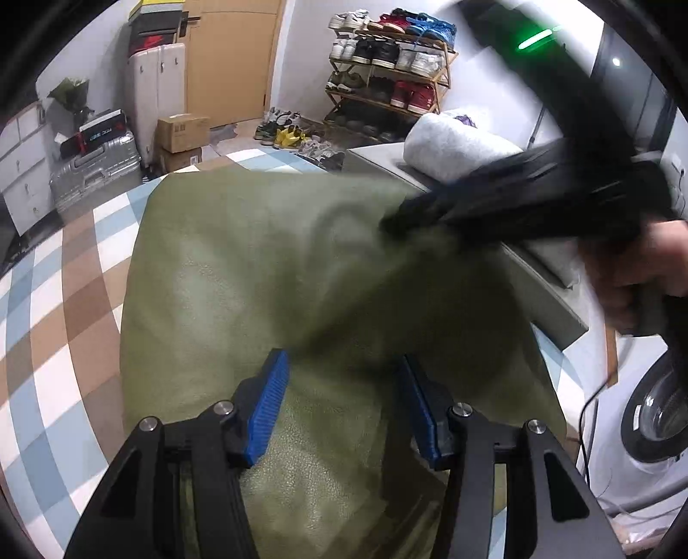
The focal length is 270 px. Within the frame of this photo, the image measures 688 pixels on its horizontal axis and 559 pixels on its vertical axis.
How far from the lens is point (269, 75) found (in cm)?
143.0

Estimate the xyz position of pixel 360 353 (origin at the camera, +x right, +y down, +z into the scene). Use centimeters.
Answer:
(0.7, 3.3, 14.0)

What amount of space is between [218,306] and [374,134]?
128.7 centimetres

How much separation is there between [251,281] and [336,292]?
0.052 m

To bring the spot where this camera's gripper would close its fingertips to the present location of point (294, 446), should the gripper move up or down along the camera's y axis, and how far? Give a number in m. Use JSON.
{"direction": "down", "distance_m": 0.037}

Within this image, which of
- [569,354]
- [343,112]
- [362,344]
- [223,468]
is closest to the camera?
[223,468]

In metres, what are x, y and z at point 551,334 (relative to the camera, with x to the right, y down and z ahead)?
(0.244, 0.051, 0.246)

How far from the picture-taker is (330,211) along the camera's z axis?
18.3 centimetres

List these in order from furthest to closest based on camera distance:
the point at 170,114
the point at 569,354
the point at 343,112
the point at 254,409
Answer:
1. the point at 343,112
2. the point at 170,114
3. the point at 569,354
4. the point at 254,409

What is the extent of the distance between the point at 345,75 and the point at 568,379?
4.934ft

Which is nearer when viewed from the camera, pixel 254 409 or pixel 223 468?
pixel 223 468

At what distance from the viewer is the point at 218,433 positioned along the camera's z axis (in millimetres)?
64

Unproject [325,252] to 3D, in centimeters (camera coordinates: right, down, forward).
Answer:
(-1.4, -2.5, 16.5)

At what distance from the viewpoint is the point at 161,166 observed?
90.9cm

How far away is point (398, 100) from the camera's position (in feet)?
3.166

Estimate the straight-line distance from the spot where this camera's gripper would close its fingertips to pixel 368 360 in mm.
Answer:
15

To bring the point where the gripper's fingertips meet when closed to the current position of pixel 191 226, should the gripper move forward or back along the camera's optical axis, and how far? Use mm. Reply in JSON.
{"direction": "forward", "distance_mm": 32}

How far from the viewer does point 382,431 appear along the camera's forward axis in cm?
12.1

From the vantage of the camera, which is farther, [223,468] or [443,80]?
[443,80]

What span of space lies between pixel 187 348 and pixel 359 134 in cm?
134.2

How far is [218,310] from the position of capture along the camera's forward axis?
13.9 centimetres

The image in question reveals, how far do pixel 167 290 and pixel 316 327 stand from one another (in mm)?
95

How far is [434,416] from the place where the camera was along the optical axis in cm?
7.7

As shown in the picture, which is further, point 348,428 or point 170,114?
point 170,114

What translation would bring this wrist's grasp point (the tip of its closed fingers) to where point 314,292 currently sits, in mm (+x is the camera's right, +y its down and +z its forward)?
(-19, -34, 23)

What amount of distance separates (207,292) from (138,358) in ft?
0.192

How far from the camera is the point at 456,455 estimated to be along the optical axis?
62 mm
